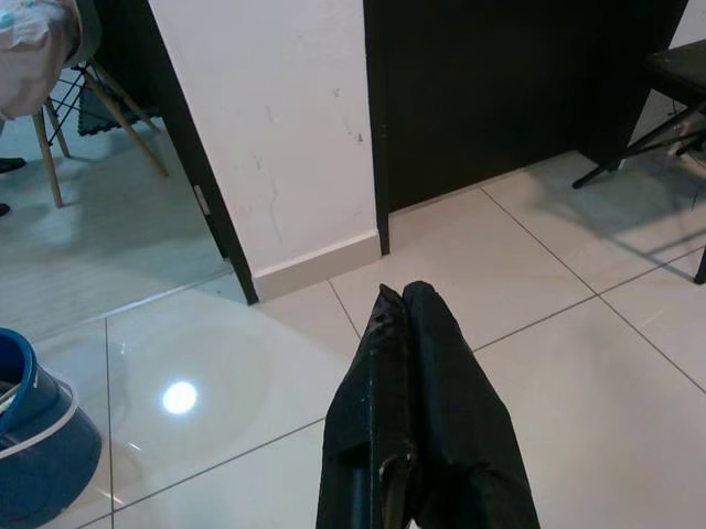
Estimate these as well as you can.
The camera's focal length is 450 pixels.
Which lies at the greater depth: the spot at 20,459 or the spot at 124,359? Answer: the spot at 124,359
Is the spot at 653,341 more distant from the camera than 31 in? Answer: yes
Estimate the distance from the camera to the spot at 366,82. Answer: roughly 34.7 in
What's the range from the camera to the spot at 562,319? Answer: roughly 41.3 in
I want to know how far the spot at 20,459 is from the spot at 124,359. Answer: roughly 12.7 in
Estimate how far from the lens the spot at 349,98 is. Answer: roughly 35.0 in
what is distance of the spot at 290,73 to the camera Answer: roughly 32.1 in
